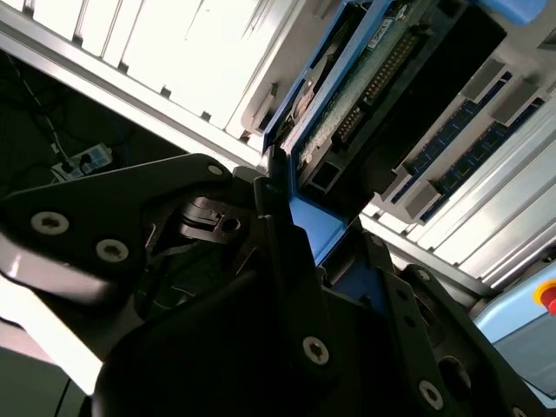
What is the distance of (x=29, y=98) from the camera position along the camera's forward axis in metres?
1.116

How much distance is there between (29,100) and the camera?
1.117m

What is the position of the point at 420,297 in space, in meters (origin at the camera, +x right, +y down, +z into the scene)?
(0.048, 0.030, 0.114)

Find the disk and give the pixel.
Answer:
(352, 91)

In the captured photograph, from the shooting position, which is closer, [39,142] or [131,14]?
[131,14]

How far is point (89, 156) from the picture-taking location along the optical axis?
1199 mm

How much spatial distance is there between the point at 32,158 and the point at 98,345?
144.2 centimetres

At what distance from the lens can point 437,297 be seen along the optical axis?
11.1 cm

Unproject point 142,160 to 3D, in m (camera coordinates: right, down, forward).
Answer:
(-0.480, -0.166, 1.220)

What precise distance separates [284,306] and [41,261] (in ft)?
0.152

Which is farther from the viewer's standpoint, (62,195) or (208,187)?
(208,187)

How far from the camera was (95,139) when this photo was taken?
46.55 inches

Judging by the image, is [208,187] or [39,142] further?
[39,142]

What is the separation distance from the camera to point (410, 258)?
0.390 meters

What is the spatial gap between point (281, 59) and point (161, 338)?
26.5 cm

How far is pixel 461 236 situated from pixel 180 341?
1.241 ft

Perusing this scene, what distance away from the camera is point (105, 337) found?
0.063 m

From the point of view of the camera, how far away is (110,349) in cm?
6.1
